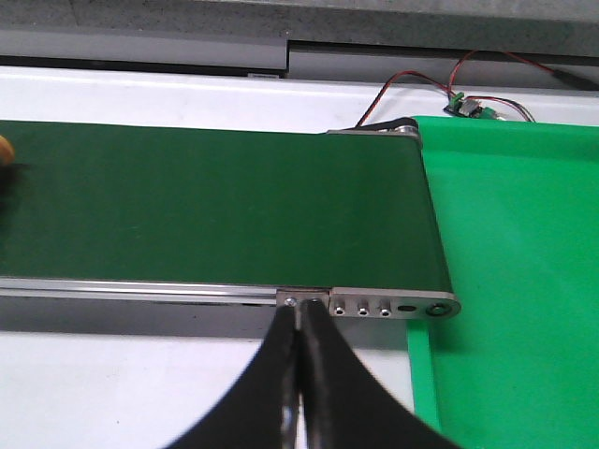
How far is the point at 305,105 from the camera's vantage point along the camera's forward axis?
0.517 meters

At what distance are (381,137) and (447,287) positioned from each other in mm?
145

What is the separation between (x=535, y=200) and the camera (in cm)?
42.8

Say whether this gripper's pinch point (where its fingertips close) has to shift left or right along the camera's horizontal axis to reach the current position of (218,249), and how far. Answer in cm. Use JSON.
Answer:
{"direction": "left", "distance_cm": 5.4}

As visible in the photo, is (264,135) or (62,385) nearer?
(62,385)

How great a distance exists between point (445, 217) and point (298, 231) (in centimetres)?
16.4

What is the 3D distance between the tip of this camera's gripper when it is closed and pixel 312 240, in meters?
0.195

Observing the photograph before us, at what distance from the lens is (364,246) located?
0.308 metres

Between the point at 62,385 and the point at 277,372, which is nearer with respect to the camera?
the point at 277,372

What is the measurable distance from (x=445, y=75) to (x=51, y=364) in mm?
489

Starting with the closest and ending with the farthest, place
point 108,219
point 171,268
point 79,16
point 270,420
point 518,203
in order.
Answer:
point 270,420
point 171,268
point 108,219
point 518,203
point 79,16

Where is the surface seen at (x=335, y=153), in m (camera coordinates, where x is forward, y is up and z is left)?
(0.367, 0.048, -0.031)

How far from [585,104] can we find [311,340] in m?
0.568

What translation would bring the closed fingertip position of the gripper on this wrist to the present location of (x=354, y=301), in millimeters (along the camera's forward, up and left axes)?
(170, -23, -33)

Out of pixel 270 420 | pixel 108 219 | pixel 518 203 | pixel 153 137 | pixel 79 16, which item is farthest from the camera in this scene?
pixel 79 16

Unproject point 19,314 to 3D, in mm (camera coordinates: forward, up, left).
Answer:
(335, -73, 199)

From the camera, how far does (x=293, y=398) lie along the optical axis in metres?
0.079

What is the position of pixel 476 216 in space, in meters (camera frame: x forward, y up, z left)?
(0.414, -0.003, -0.161)

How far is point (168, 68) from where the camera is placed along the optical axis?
55.3cm

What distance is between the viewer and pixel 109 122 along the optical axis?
1.593 ft

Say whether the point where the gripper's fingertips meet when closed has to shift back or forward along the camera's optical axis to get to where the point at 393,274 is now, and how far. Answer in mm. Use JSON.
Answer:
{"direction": "forward", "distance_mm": 177}

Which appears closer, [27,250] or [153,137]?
[27,250]

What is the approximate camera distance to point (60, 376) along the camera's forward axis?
1.036 ft

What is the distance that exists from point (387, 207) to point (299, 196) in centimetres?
6.3

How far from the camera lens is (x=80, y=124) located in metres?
0.380

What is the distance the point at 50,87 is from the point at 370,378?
1.814 ft

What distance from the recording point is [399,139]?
37.8 cm
